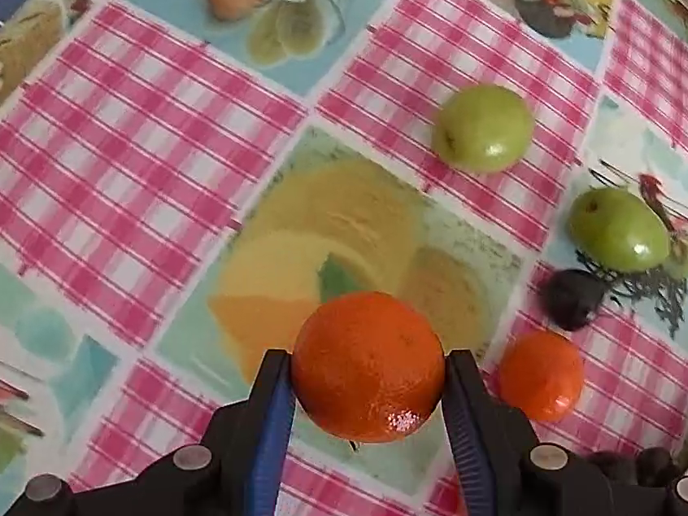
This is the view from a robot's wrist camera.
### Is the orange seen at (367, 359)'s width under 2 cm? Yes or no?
no

